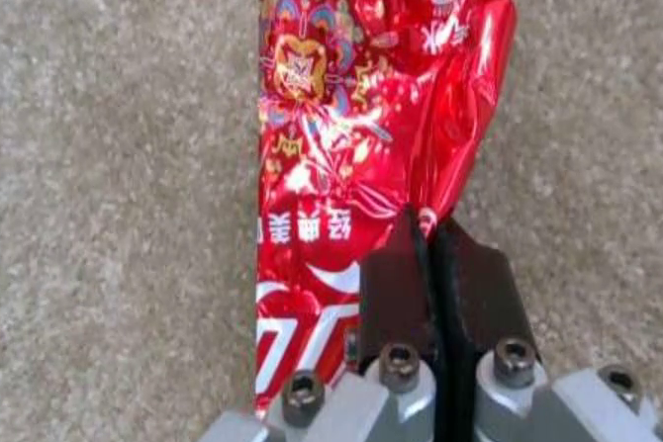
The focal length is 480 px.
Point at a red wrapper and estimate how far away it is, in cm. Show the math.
Pixel: (367, 140)
Opposite edges: (260, 146), (476, 148)
Size in pixels = √((476 − 260)² + (148 − 146)²) = 216 px
Real size ≈ 6.2 cm
Depth = focal length × real size / size in pixels = 480 × 6.2 / 216 = 13.8 cm
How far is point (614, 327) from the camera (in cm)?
13.4
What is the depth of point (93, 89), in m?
0.184
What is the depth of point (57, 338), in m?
0.173
